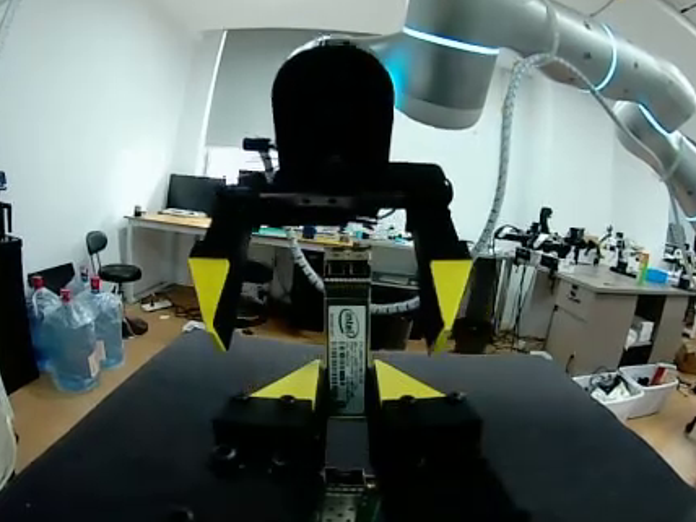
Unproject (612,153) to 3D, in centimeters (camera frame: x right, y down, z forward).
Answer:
(261.9, -99.7, 250.7)

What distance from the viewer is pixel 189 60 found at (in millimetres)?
2722

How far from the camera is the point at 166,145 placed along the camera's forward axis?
2751 millimetres

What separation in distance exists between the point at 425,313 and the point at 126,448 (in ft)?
1.051

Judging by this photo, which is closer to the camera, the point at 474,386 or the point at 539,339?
the point at 474,386

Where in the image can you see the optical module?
(347,334)

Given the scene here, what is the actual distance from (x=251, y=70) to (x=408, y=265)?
2300 millimetres

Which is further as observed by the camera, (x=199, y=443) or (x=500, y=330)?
(x=500, y=330)

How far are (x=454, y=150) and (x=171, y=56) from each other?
2739mm

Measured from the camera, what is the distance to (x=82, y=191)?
1.801 m

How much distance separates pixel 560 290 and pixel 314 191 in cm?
204.4

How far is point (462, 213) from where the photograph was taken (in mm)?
2830

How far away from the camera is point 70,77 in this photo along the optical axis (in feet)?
4.593

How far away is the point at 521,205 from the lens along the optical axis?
107.20 inches

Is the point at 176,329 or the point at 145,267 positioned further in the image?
the point at 145,267

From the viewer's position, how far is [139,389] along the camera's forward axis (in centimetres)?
35.4

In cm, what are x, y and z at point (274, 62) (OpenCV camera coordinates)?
(-68.9, -182.4, 273.0)

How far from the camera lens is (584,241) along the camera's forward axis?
173.9 cm
